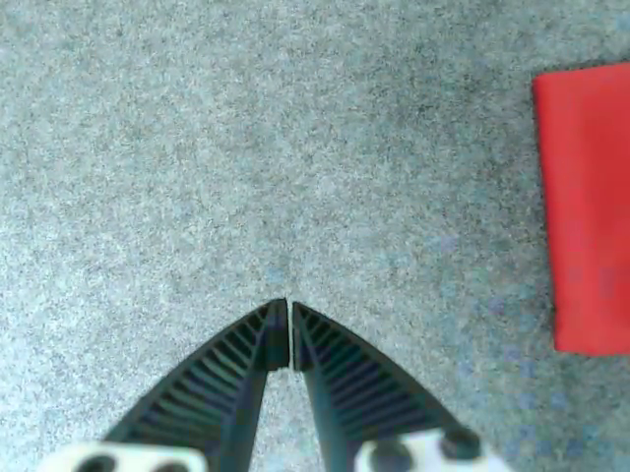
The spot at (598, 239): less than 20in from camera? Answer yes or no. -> Yes.
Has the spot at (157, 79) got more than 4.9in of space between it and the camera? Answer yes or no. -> Yes.
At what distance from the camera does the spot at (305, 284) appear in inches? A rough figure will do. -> About 11in.
